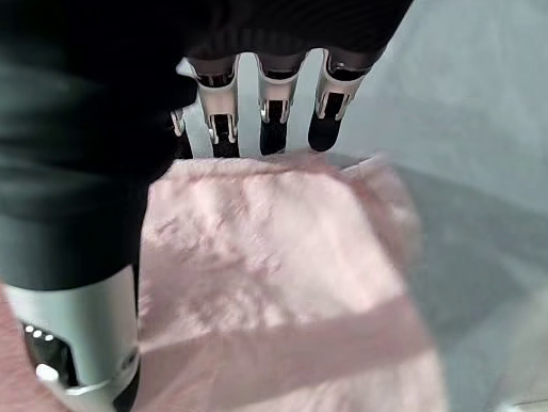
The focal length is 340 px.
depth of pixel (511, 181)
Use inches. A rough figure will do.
11 inches
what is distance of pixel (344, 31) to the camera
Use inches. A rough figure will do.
4 inches
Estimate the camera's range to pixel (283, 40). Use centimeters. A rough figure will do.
9 centimeters
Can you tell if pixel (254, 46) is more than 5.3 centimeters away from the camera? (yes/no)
yes
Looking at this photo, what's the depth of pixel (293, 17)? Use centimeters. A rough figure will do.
8 centimeters
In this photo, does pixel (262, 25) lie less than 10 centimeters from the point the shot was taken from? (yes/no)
yes
